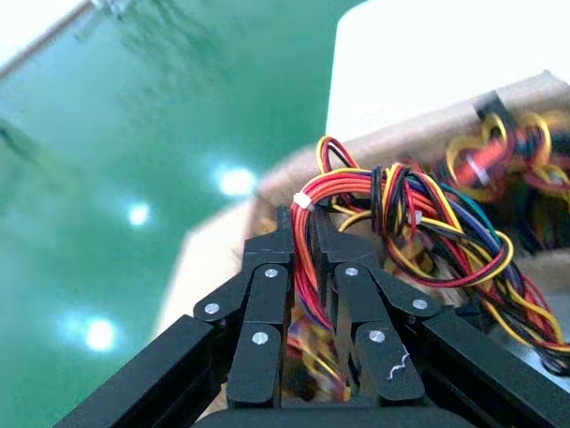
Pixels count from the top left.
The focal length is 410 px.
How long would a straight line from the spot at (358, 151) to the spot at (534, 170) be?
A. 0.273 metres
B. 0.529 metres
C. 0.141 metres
C. 0.141 metres
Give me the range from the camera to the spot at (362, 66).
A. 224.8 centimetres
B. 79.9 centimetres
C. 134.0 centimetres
B. 79.9 centimetres
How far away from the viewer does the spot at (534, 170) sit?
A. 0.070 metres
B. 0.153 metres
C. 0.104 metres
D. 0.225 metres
D. 0.225 metres
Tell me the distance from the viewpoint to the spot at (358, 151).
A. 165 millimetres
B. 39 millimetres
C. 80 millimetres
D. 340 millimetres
D. 340 millimetres
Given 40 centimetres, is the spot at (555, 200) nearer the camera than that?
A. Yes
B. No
A. Yes
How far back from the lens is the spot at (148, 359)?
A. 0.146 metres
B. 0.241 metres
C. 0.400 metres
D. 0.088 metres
D. 0.088 metres
